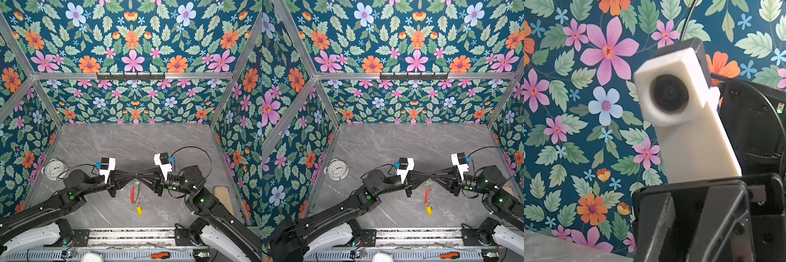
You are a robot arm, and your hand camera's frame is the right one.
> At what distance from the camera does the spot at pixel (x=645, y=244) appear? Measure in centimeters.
Looking through the camera, the spot at pixel (x=645, y=244) is about 13.0cm away.
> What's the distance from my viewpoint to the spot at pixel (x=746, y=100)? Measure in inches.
Relative to the camera, the spot at pixel (x=746, y=100) sits at a depth of 9.0in.
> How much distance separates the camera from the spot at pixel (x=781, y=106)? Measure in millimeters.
The z-distance from the camera to the spot at pixel (x=781, y=106) is 235mm.
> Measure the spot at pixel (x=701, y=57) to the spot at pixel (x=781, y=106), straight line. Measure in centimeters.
The spot at pixel (x=701, y=57) and the spot at pixel (x=781, y=106) are 11.1cm apart.
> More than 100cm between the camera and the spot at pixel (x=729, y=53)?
No
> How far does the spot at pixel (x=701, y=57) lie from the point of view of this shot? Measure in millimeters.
The spot at pixel (x=701, y=57) has a depth from the camera of 162mm.
